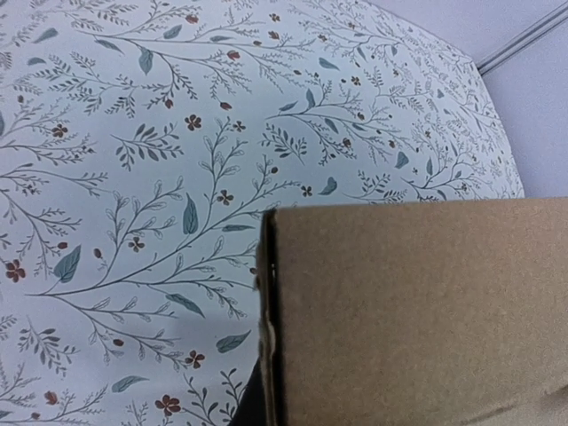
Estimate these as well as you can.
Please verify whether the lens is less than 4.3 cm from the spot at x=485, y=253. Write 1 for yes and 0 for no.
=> 0
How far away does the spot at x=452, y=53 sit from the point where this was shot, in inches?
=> 22.9
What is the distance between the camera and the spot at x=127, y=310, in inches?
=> 8.1
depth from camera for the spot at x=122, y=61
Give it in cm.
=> 25.6
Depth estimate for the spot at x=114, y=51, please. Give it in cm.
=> 25.4
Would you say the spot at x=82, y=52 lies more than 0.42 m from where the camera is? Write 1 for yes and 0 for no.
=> 0
